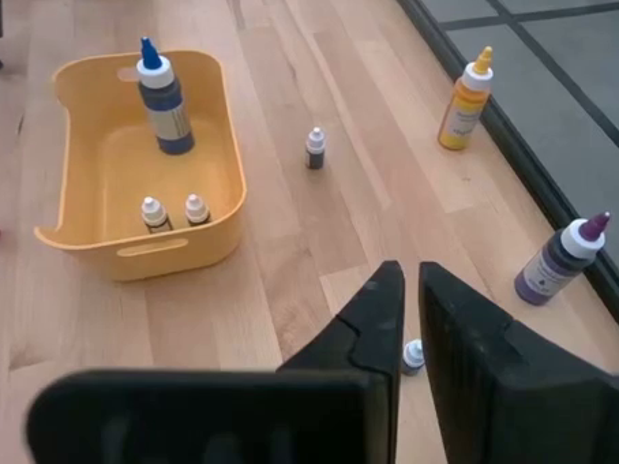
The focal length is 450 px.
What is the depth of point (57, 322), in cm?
33.6
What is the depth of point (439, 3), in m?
2.239
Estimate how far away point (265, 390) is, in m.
0.035
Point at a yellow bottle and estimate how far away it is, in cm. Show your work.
Location: (473, 83)
Edges: (447, 146), (491, 47)
Span in the image = √((491 − 447)² + (146 − 47)²) = 108 px
True span ≈ 11.1 cm
Depth = focal length × true span / span in the image = 450 × 11.1 / 108 = 46.2 cm
